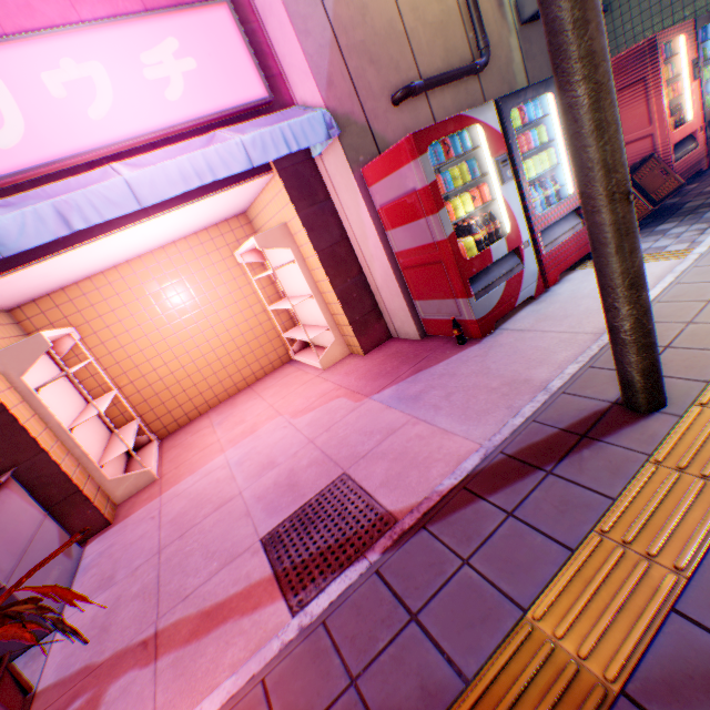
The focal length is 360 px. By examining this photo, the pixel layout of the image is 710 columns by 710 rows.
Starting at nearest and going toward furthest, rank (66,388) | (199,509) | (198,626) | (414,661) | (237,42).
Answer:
(414,661) → (198,626) → (199,509) → (237,42) → (66,388)

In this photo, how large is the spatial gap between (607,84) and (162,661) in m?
3.57

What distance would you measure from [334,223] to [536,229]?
235cm

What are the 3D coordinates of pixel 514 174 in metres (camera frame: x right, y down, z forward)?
(1.68, -1.90, 3.74)

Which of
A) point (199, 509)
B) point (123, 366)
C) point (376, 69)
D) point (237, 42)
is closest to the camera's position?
point (199, 509)

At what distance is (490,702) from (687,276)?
3645mm

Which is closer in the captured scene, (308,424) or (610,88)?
(610,88)

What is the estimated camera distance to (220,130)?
11.6 ft

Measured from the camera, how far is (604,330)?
2967 mm

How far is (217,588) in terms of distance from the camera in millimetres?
2271

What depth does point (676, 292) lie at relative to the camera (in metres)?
3.00

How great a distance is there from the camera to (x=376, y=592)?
1.78 m

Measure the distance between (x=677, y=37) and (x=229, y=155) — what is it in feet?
20.7

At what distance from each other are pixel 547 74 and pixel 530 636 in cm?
665

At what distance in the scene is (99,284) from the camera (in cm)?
495

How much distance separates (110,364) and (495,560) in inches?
215

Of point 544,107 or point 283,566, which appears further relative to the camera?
point 544,107

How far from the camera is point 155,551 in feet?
9.58

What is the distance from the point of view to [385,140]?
157 inches

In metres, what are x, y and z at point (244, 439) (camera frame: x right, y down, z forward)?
(-1.29, 0.99, 4.14)

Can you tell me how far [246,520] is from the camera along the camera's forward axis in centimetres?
276

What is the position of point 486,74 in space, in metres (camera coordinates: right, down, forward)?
(1.69, -3.61, 4.57)
